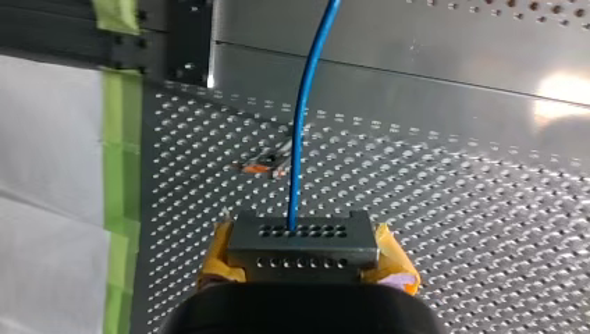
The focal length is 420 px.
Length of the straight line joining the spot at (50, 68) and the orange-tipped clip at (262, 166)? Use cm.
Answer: About 35.5 centimeters.
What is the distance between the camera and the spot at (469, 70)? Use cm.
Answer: About 41.5 centimeters.
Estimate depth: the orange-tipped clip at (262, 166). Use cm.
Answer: About 32.2 centimeters.
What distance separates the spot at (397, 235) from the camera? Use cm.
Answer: About 48.0 centimeters.
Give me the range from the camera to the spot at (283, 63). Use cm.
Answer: About 45.0 centimeters.
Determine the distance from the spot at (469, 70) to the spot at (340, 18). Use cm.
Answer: About 13.8 centimeters.
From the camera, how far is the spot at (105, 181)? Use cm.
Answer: About 54.2 centimeters.
